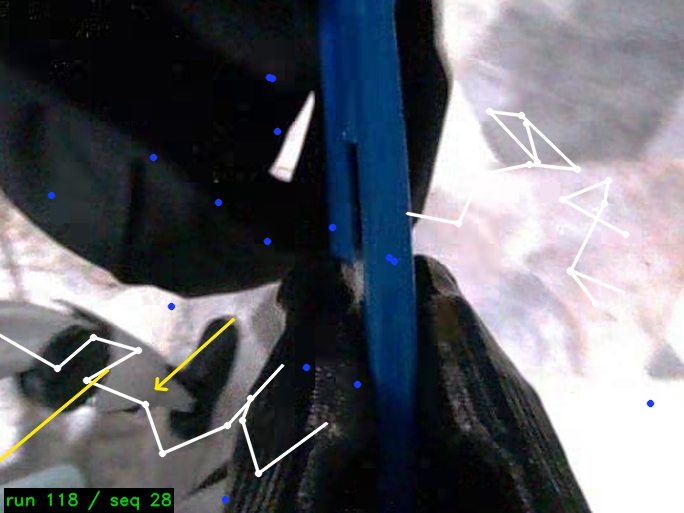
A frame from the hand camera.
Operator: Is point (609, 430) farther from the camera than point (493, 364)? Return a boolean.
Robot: True
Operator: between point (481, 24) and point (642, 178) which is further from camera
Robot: Point (481, 24), by depth.
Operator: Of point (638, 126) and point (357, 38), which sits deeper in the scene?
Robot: Point (638, 126), I'd say.
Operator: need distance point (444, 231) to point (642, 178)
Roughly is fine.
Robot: Somewhere around 28 centimetres.
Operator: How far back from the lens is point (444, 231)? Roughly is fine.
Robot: About 76 centimetres.
